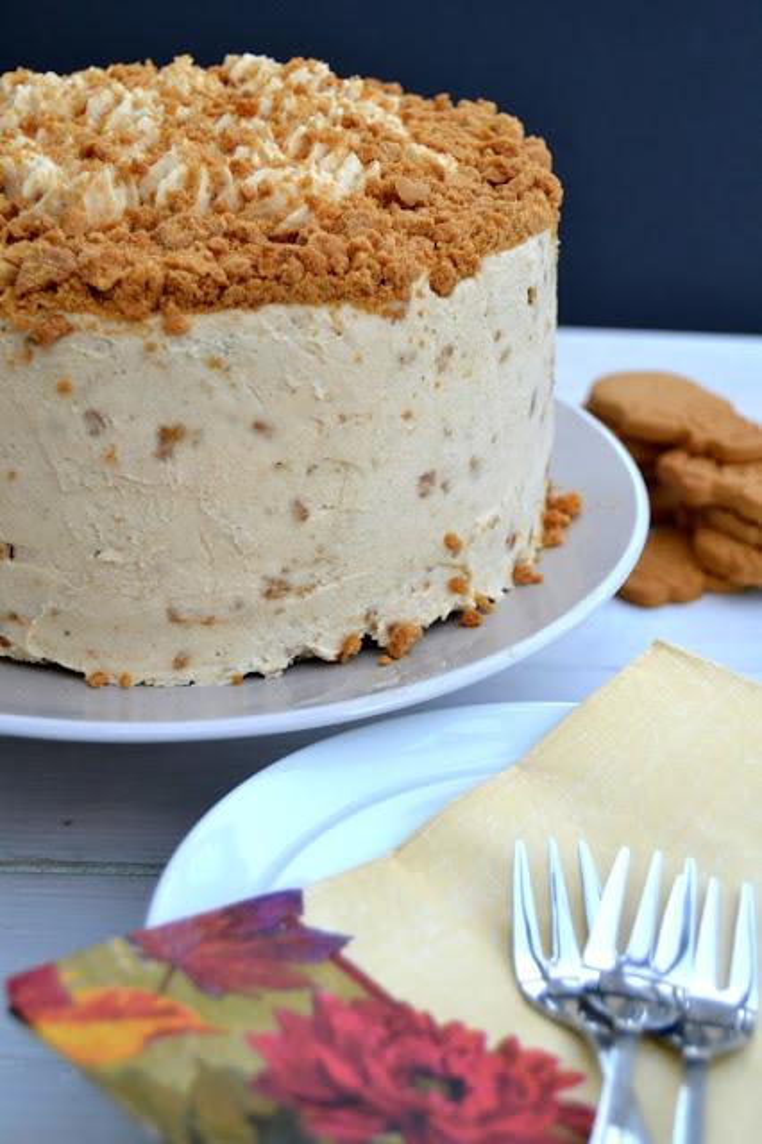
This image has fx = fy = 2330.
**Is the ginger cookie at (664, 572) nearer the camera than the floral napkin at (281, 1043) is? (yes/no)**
No

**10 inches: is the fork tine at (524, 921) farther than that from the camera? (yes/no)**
Yes

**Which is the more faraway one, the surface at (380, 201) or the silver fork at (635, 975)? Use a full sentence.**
Of the pair the surface at (380, 201) and the silver fork at (635, 975), the one farther out is the surface at (380, 201).

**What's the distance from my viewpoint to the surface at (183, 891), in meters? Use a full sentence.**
The depth of the surface at (183, 891) is 0.621 meters.

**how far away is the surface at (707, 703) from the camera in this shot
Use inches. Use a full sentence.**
In this image, the depth of the surface at (707, 703) is roughly 27.7 inches.

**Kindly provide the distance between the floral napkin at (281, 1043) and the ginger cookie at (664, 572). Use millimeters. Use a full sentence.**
The distance from the floral napkin at (281, 1043) to the ginger cookie at (664, 572) is 387 millimeters.

